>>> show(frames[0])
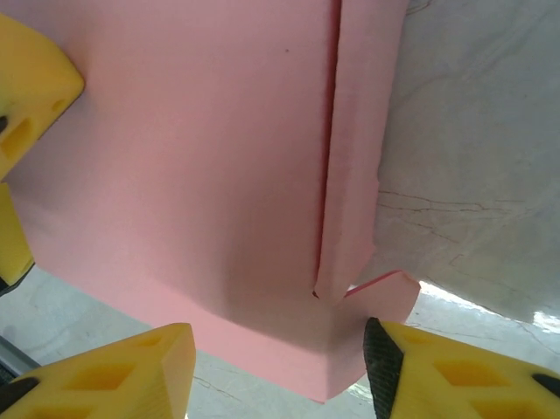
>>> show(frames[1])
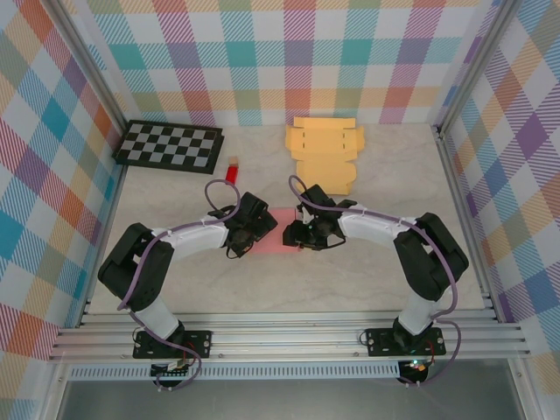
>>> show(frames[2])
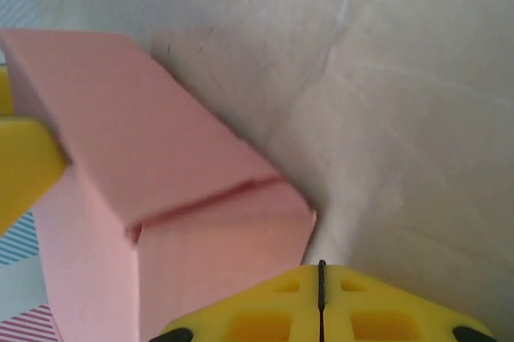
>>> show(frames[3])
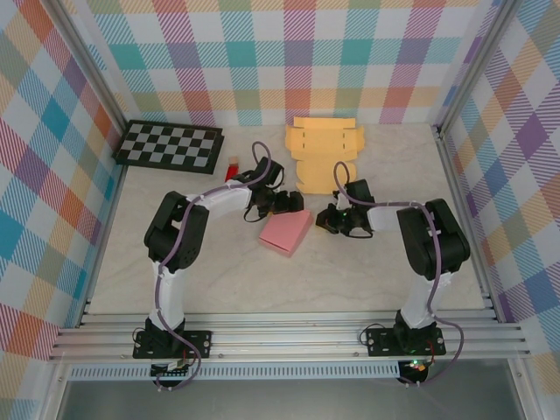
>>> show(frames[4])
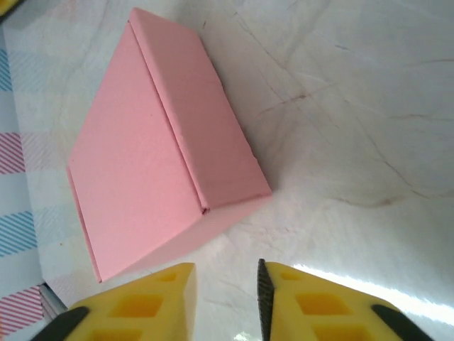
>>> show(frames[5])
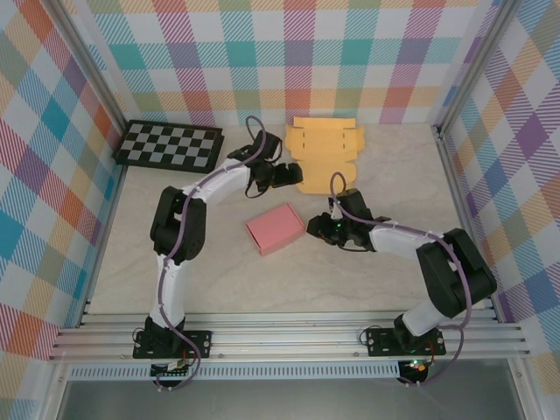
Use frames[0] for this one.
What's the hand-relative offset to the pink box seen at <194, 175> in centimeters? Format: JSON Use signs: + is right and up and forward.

{"right_cm": -2.3, "up_cm": 4.0, "forward_cm": 1.9}

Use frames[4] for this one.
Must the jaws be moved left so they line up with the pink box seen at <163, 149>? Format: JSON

{"answer": true}

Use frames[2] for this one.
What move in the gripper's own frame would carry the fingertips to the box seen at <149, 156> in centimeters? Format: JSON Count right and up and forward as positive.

{"right_cm": -4.1, "up_cm": 2.7, "forward_cm": 1.5}

